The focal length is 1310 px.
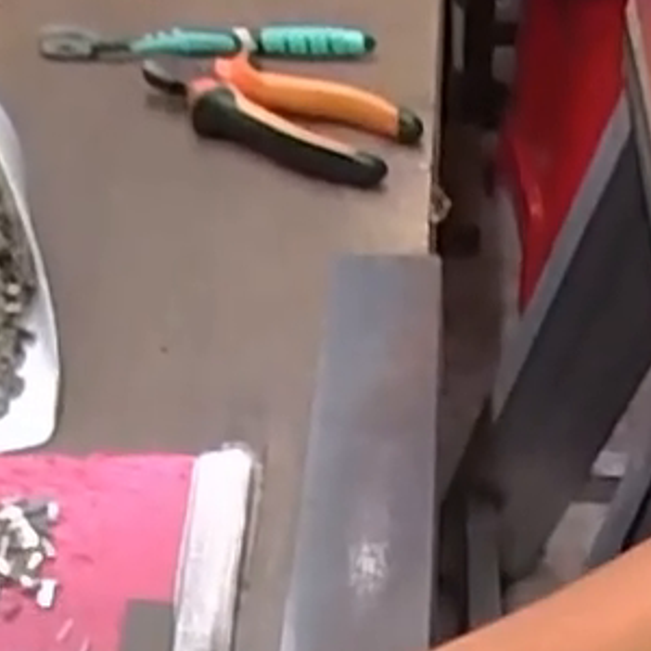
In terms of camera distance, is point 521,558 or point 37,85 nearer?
point 37,85

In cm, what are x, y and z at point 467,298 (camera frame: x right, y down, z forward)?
(17.0, -3.3, 157.0)

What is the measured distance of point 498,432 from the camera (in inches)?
43.97

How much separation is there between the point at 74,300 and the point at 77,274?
1.6 centimetres

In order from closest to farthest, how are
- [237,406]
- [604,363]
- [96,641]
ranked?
[96,641] → [237,406] → [604,363]

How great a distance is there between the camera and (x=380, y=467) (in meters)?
0.493

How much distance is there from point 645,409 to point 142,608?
2.399 feet

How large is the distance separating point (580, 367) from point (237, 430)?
0.584 metres

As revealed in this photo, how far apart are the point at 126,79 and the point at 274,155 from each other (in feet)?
0.359

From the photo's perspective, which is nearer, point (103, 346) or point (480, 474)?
point (103, 346)

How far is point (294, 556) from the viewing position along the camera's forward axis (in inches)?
18.45

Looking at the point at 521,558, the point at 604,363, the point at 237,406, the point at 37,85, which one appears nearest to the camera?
the point at 237,406

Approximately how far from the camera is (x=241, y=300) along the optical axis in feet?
1.901

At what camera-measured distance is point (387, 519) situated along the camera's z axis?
18.66 inches

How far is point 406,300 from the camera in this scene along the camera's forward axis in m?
0.551

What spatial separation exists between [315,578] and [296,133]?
0.260 meters

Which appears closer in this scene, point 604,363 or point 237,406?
point 237,406

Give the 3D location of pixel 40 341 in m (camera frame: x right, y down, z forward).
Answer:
(-0.119, 0.007, 0.544)

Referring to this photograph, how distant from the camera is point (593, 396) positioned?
1094 millimetres

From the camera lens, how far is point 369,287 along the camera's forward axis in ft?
1.831

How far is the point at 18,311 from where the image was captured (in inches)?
21.65

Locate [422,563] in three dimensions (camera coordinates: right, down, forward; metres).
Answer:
(0.034, 0.083, 0.461)

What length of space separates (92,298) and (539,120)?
130.1 cm
